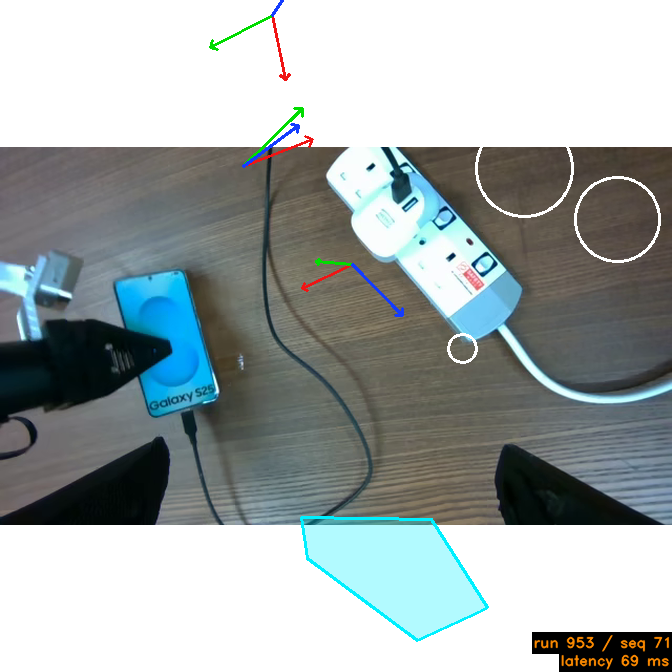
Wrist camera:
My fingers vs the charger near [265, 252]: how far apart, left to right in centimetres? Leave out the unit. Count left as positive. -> 7.2
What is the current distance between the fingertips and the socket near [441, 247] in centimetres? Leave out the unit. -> 24.9
